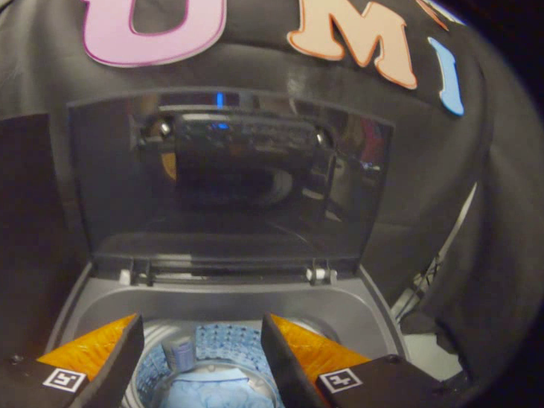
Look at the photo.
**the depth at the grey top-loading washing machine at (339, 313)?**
28.9 cm

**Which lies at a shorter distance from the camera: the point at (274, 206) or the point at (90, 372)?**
the point at (90, 372)

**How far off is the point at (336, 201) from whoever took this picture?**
27.6 cm

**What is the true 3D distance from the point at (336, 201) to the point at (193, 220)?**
16.2 cm

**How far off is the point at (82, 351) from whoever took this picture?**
6.5 cm

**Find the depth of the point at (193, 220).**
24.9 cm

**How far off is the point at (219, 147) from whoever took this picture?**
21.8 cm

